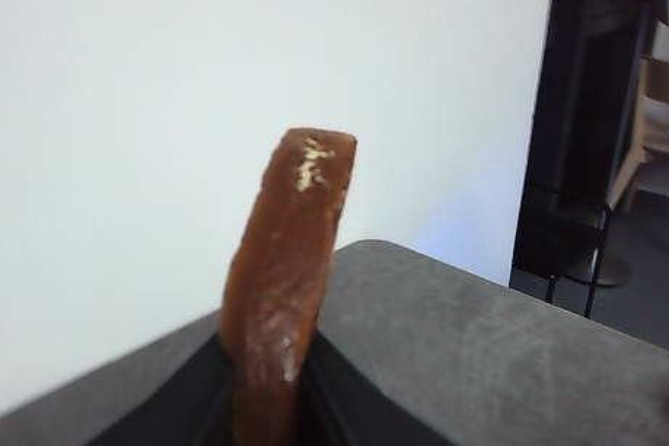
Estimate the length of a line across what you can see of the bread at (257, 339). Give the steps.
True span ≈ 1.5 cm
Edge pixels: (220, 334), (309, 346)
Apparent span = √((309 − 220)² + (346 − 334)²) = 90 px
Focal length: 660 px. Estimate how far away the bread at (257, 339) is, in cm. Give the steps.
Distance from the camera = focal length × true span / apparent span = 660 × 1.5 / 90 = 11.0 cm
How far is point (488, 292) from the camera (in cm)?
104.2
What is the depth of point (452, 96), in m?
1.301
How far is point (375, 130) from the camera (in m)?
1.151
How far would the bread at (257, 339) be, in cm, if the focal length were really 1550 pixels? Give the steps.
Distance from the camera = focal length × true span / apparent span = 1550 × 1.5 / 90 = 25.8 cm
